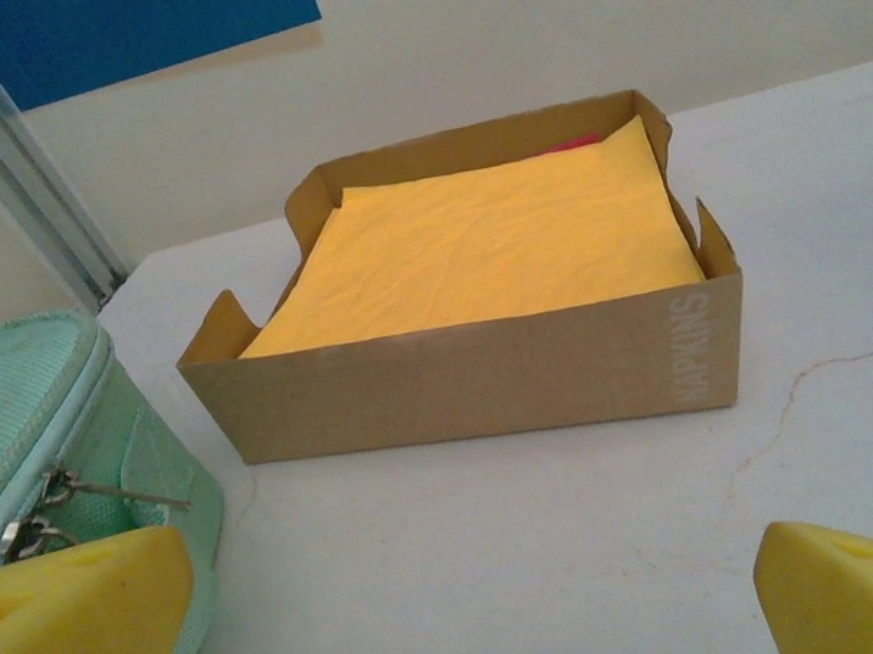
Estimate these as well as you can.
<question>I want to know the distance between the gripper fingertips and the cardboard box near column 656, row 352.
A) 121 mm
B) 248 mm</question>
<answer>A</answer>
